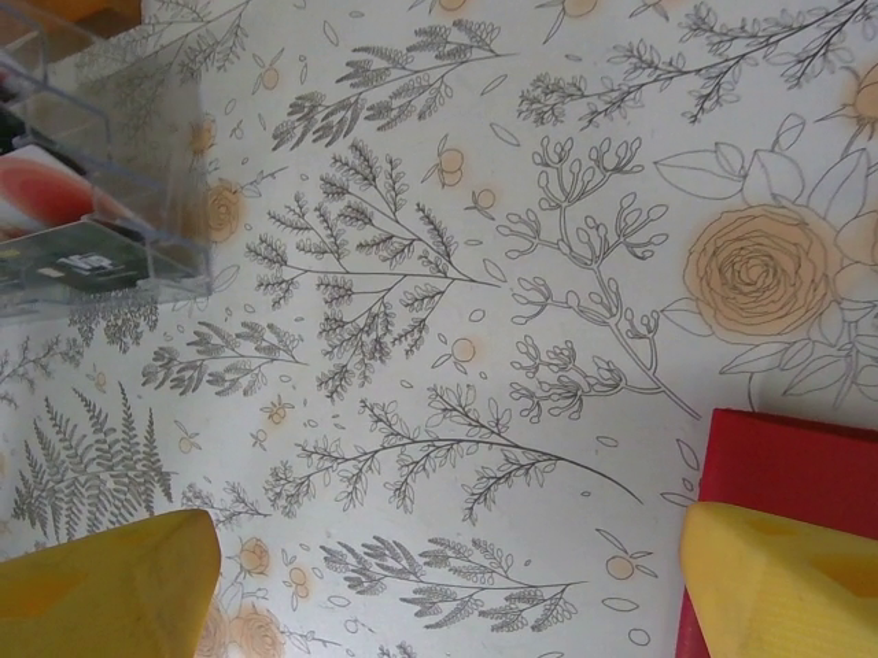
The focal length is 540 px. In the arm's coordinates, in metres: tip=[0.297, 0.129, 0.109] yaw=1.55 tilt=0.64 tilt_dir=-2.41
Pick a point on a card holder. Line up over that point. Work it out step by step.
Card holder: pixel (151, 254)
Spot straight below the gripper: (578, 435)
Offset right in the picture ≈ -0.176 m
Offset up in the picture ≈ 0.072 m
Picture right, in the arm's axes = (cos(yaw), sin(yaw)) = (cos(1.55), sin(1.55)) = (0.021, 1.000)
Picture up, in the arm's axes = (-sin(yaw), cos(yaw)) = (-1.000, 0.021)
Move = offset right × picture right + offset up × picture up = -0.176 × (0.021, 1.000) + 0.072 × (-1.000, 0.021) = (-0.076, -0.174) m
Goal = tip + move = (0.297, 0.129) + (-0.076, -0.174) = (0.221, -0.045) m
Length of the move = √((-0.076)² + (-0.174)²) = 0.190 m
Lined up before the move (within 0.02 m)? 0.190 ≥ 0.02, so no
